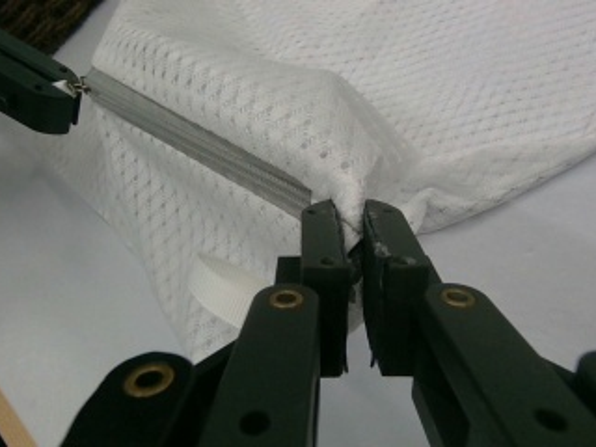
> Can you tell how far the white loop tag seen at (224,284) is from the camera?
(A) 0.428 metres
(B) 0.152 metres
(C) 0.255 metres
B
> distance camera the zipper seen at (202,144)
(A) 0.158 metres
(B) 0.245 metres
A
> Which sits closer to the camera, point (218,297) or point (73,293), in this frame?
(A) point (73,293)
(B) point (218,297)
B
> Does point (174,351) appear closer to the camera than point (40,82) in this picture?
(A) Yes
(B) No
B
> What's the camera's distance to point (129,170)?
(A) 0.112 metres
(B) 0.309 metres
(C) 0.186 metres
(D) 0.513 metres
C
